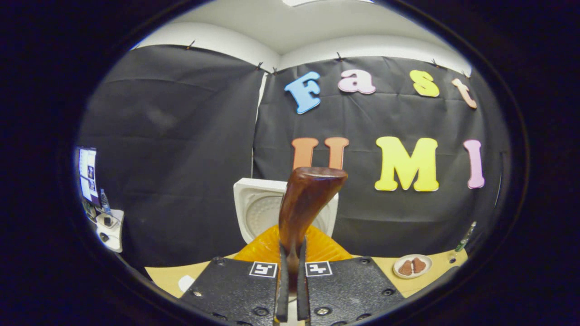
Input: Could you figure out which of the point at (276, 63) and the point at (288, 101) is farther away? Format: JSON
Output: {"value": "point at (276, 63)"}
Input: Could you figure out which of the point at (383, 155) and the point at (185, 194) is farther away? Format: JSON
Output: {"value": "point at (185, 194)"}
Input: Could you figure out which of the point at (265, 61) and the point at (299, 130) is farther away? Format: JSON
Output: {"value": "point at (265, 61)"}
